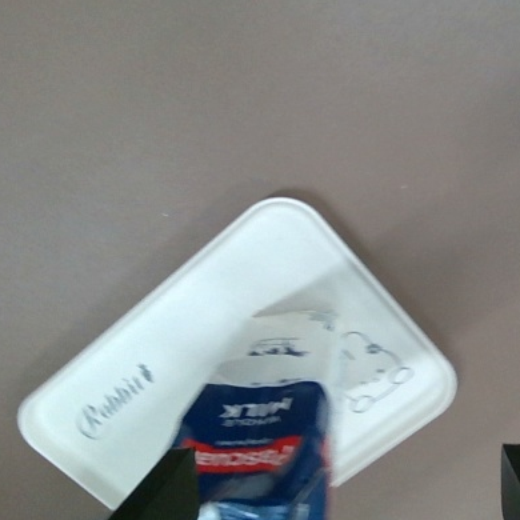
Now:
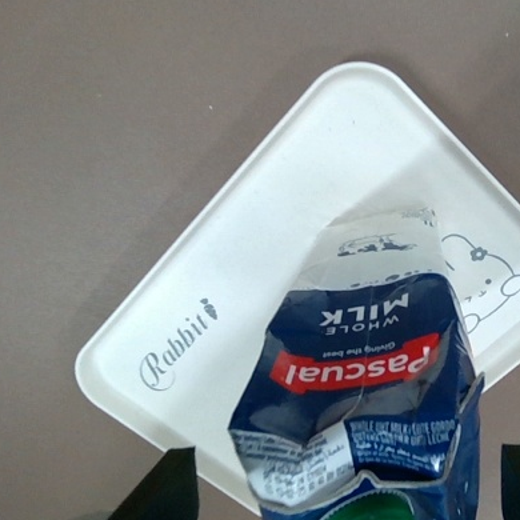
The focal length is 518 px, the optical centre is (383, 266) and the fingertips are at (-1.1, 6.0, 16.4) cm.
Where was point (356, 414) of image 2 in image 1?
[228, 495]
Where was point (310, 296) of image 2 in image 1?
[219, 389]
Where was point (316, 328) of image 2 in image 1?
[217, 419]
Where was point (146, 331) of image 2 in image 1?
[87, 387]
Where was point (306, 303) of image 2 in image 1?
[215, 395]
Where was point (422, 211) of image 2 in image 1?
[327, 313]
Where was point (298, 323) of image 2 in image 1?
[204, 412]
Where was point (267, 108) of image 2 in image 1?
[211, 221]
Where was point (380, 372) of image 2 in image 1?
[254, 462]
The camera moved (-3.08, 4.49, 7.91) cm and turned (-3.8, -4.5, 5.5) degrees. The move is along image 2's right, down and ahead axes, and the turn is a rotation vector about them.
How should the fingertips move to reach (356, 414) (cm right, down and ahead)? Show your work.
Match in image 1: (228, 495)
Lens distortion: small
With the camera's turn undone = (228, 495) rotated by (3.8, 4.5, -5.5) degrees = (295, 463)
Parallax in x = 295 - 356 = -61 px
Pixels from centre = 295 - 383 = -88 px
Depth = (focal length * move right - pixels from centre * move ahead) / parallax = (518 * (-3.08) - (-88) * 7.91) / (-61) = (-1595.44 - (-696.08)) / (-61) = -899.36 / (-61) = 14.7 cm
Right of the camera = (x - centre x) * depth / focal length = (356 - 383) * 14.7 / 518 = -0.8 cm
Down from the camera = (y - centre y) * depth / focal length = (414 - 266) * 14.7 / 518 = 4.2 cm
Offset = (right, down, depth) - fingertips = (-0.8, 4.2, 14.7) - (-1.1, 6.0, 16.4) = (0.3, -1.8, -1.7) cm
Between the fingers? no
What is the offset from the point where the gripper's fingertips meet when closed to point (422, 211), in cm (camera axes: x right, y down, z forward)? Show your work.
Match in image 1: (327, 313)
Lens distortion: small
With the camera's turn undone = (327, 313) rotated by (3.8, 4.5, -5.5) degrees = (371, 282)
Parallax in y = 282 - 211 = 71 px
Pixels from centre = 282 - 266 = 16 px
Depth = (focal length * move down - pixels from centre * move ahead) / parallax = (518 * 4.49 - 16 * 7.91) / 71 = (2325.82 - 126.56) / 71 = 2199.26 / 71 = 31.0 cm
Right of the camera = (x - centre x) * depth / focal length = (422 - 383) * 31.0 / 518 = 2.3 cm
Down from the camera = (y - centre y) * depth / focal length = (211 - 266) * 31.0 / 518 = -3.3 cm
Offset = (right, down, depth) - fingertips = (2.3, -3.3, 31.0) - (-1.1, 6.0, 16.4) = (3.4, -9.3, 14.6) cm
Between the fingers? no
